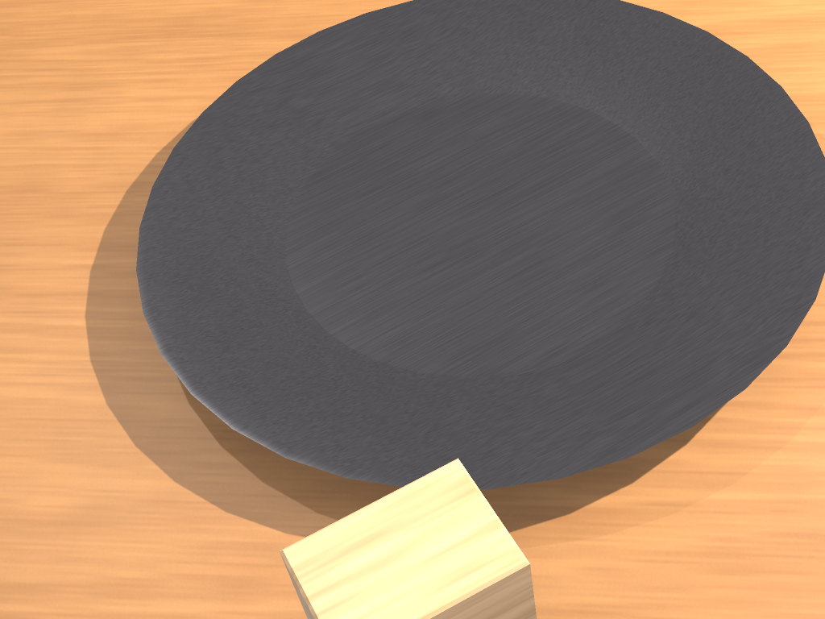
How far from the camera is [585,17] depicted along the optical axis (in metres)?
0.543

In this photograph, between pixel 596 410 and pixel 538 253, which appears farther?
pixel 538 253

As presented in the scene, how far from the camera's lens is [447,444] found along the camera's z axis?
409mm

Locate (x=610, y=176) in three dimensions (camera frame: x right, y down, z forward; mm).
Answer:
(78, -53, 494)

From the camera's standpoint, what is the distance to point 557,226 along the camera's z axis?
480 mm

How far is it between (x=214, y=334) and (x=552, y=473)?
138 mm

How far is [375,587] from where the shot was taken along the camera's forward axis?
32.5 centimetres

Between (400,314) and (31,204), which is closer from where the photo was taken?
(400,314)

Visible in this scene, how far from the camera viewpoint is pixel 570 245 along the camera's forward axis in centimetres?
47.2

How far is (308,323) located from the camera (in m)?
0.463

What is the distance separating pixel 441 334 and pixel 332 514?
0.079 m

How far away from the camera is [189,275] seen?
1.557 ft

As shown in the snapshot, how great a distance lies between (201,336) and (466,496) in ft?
0.496

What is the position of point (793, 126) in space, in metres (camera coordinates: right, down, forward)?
(0.146, -0.070, 0.480)

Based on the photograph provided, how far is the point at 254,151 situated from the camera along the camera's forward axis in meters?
0.520

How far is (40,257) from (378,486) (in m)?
0.187

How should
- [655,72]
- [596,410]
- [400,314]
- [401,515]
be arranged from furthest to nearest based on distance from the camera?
[655,72] > [400,314] > [596,410] > [401,515]

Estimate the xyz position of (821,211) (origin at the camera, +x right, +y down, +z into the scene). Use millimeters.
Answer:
(147, -35, 449)

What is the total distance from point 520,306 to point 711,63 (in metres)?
0.142

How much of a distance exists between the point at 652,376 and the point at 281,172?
18.4 centimetres

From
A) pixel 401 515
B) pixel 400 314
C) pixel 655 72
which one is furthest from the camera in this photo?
pixel 655 72

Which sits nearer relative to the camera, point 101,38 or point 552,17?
point 552,17

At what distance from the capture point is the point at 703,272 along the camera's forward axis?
0.449m
